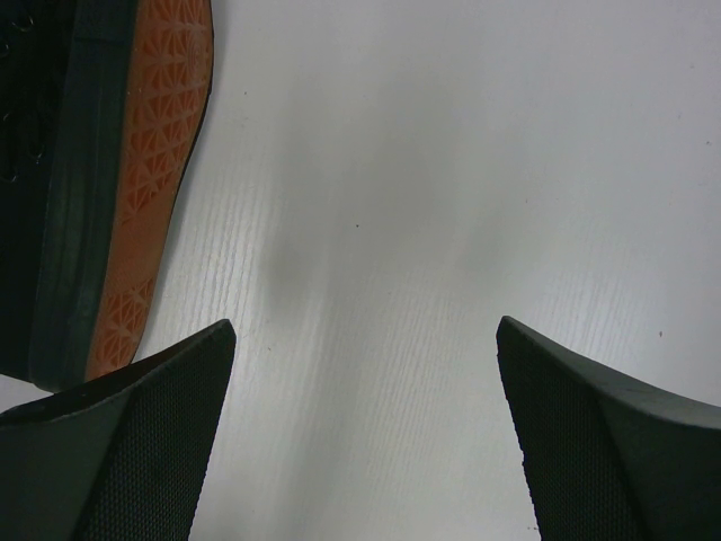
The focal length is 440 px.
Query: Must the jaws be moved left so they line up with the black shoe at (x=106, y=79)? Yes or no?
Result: yes
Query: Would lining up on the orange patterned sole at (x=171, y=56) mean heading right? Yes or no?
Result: no
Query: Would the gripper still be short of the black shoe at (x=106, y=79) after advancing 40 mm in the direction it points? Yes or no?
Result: yes
